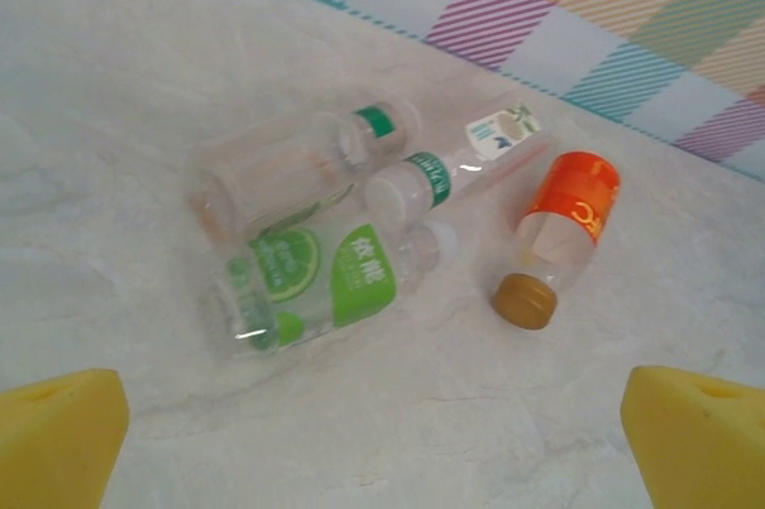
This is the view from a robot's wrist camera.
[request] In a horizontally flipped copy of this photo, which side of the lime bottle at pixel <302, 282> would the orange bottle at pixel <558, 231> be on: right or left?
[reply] left
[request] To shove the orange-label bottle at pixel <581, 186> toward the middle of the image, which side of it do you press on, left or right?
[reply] right
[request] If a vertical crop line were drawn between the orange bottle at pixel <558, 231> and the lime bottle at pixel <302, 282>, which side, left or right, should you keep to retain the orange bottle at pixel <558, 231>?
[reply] right
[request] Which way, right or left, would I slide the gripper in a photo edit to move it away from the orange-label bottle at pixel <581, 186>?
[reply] left
